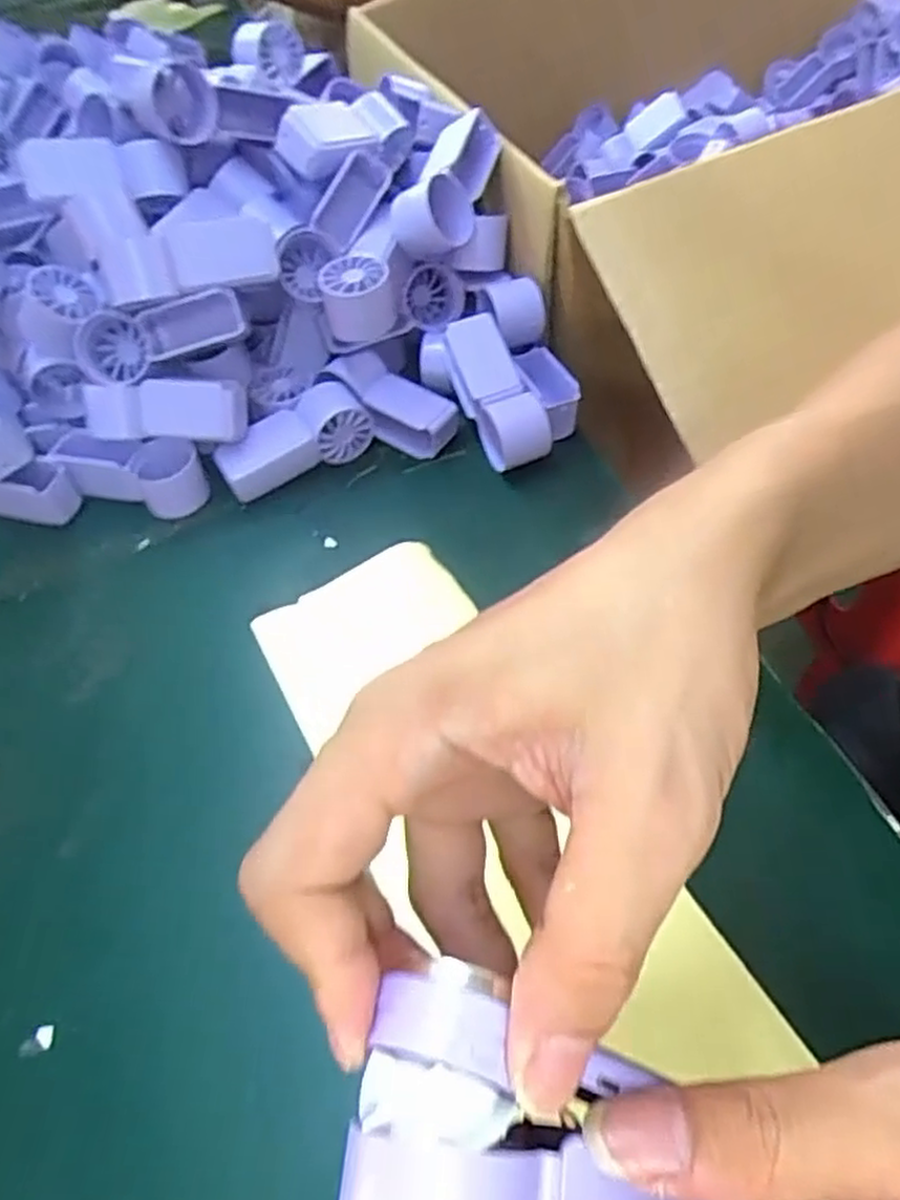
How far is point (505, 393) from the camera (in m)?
0.45
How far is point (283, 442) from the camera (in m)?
0.45
